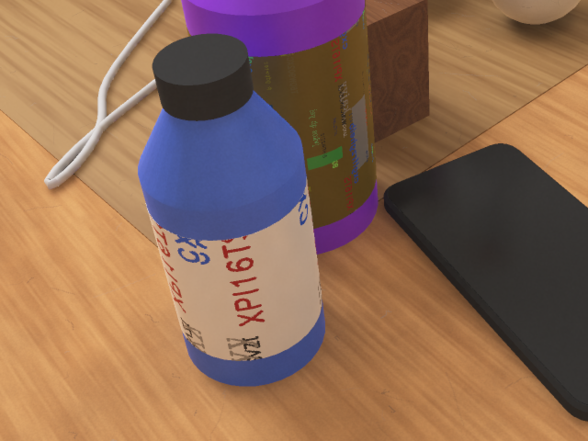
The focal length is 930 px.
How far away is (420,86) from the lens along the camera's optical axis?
0.45 metres

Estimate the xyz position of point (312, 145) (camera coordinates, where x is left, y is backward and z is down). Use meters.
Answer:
(-0.007, -0.362, -0.029)

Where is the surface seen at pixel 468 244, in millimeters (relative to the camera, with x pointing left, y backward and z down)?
(-72, -383, 10)

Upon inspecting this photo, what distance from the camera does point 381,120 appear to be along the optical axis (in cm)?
44.9

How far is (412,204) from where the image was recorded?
406 millimetres

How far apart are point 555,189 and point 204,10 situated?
173 mm

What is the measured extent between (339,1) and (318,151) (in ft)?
0.20

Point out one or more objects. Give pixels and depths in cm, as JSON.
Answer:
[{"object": "bottle", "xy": [231, 216], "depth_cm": 29.4}]

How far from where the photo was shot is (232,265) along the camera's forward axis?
30.7 centimetres

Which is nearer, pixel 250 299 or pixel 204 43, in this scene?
pixel 204 43

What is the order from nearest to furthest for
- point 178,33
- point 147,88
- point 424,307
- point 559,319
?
point 559,319
point 424,307
point 147,88
point 178,33

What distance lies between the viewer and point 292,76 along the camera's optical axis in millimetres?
340

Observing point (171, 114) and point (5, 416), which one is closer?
point (171, 114)

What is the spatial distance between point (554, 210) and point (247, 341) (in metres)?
0.15

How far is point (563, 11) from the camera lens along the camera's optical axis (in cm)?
49.8

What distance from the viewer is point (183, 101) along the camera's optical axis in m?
0.28

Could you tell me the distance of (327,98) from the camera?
35.1 centimetres

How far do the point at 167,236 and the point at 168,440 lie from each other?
0.08 metres
